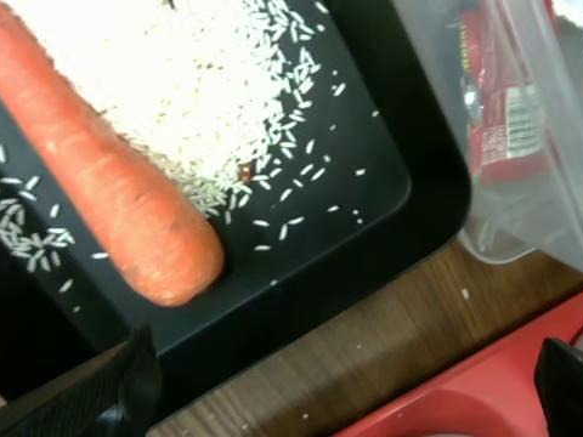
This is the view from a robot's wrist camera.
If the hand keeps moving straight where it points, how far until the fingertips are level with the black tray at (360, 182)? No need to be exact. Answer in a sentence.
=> The approach-axis offset between the TCP and the black tray at (360, 182) is 11 centimeters.
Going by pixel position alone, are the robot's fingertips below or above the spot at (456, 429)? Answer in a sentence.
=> In the image, the robot's fingertips are above the spot at (456, 429).
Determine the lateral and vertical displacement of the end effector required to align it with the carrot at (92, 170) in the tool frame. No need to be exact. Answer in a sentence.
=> The alignment correction needed for the carrot at (92, 170) in the gripper's own frame is 9 centimeters left and 3 centimeters up.
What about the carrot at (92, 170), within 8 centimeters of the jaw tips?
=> no
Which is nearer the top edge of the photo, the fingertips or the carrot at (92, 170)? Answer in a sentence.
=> The carrot at (92, 170) is nearer the top of the photo than the fingertips.
